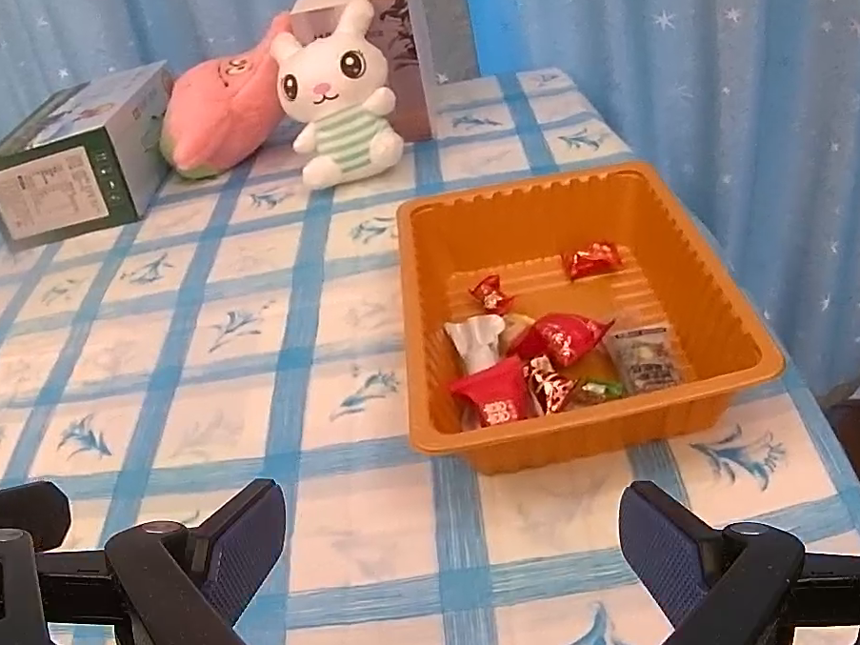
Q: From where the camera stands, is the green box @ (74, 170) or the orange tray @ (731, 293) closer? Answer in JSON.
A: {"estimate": "orange tray"}
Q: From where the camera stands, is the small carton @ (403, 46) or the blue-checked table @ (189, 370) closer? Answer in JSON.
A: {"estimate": "blue-checked table"}
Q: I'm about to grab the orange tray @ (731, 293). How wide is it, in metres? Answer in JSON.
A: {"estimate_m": 0.217}
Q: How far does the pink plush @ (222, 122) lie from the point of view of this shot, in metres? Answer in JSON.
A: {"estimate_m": 0.787}
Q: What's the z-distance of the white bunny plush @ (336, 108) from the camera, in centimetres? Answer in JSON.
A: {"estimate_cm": 71.6}
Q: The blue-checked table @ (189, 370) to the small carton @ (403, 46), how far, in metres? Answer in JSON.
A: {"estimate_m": 0.427}
